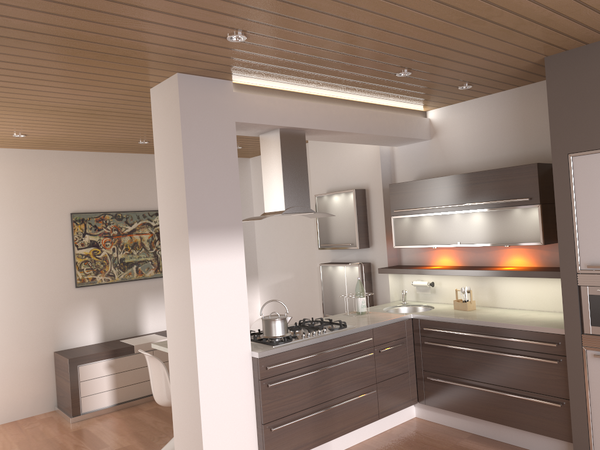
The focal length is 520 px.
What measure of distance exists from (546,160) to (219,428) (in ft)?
10.1

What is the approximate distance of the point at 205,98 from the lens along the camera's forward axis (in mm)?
3310

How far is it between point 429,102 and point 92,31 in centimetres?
290

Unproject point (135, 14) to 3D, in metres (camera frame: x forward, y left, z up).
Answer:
(2.33, 0.74, 0.94)

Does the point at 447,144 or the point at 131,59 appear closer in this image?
the point at 131,59

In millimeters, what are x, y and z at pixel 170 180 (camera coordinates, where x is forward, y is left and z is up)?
(3330, 828, 283)

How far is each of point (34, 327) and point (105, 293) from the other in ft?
2.54

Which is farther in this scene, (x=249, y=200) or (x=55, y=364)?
(x=249, y=200)

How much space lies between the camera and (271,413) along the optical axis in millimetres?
3420

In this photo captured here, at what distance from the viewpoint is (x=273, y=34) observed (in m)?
2.68

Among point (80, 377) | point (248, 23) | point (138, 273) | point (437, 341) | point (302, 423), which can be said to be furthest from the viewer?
point (138, 273)

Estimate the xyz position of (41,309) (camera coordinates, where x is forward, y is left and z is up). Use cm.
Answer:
(533, 265, -86)

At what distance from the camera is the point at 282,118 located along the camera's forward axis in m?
3.71

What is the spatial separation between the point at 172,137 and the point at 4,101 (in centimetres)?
128

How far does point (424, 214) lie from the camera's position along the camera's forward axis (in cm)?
454

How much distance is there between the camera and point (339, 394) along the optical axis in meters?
3.82

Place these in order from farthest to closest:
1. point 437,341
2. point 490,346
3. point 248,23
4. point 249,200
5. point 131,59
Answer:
1. point 249,200
2. point 437,341
3. point 490,346
4. point 131,59
5. point 248,23

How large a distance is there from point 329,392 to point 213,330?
1.05 meters

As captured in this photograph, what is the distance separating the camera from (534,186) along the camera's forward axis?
12.4 feet

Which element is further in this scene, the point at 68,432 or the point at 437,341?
the point at 68,432

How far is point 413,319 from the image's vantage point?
173 inches

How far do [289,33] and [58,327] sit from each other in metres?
4.22

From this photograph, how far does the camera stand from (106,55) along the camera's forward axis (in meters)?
2.81
